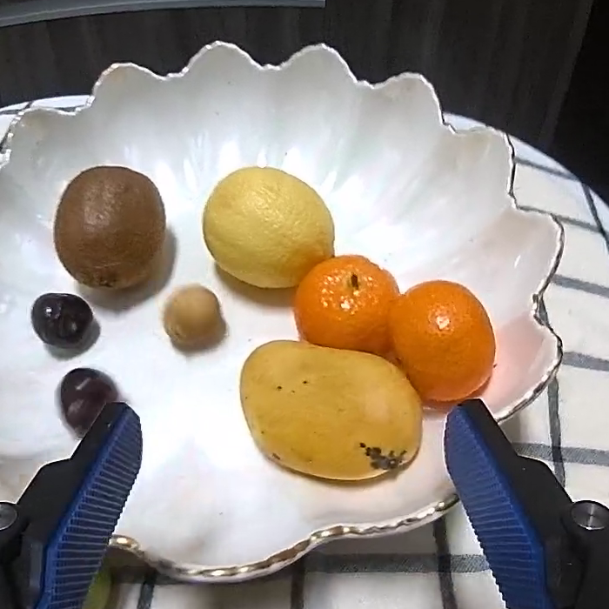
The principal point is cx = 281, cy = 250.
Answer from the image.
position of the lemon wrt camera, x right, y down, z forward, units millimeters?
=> -10, -17, 229
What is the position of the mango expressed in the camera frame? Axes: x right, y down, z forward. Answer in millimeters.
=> 12, 49, 178
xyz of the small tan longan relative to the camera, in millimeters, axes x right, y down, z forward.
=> -42, 20, 220
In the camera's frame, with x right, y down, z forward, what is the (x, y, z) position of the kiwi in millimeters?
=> -83, -17, 233
